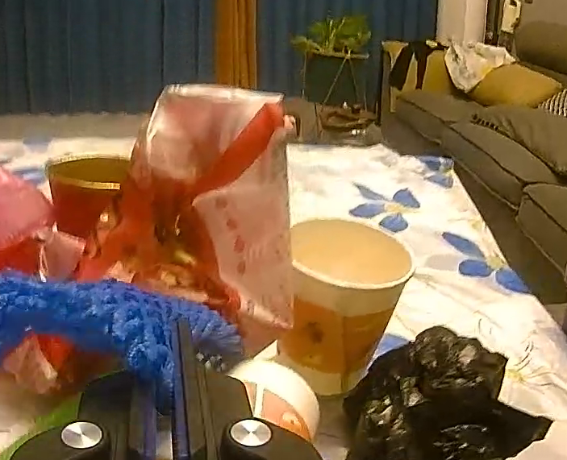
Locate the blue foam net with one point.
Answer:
[84, 315]

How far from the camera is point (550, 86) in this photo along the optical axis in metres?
2.053

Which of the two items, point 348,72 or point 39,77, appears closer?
point 348,72

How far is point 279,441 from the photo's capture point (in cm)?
7.8

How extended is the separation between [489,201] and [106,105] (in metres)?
2.447

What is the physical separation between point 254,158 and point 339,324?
9.6cm

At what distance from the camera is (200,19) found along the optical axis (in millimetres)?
2920

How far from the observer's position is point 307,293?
22.9 cm

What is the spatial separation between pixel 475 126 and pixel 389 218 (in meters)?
1.645

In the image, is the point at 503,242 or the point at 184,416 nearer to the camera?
the point at 184,416

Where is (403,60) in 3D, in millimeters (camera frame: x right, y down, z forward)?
(692, -902, 2577)

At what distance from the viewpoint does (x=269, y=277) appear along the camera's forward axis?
189 millimetres

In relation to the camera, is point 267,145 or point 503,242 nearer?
point 267,145

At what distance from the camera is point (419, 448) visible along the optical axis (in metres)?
0.192

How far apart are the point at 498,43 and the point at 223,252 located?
3.362 metres

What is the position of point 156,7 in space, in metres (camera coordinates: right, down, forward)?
(-0.740, -1.402, 2.837)

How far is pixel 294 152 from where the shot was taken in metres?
0.618

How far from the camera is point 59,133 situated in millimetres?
2641
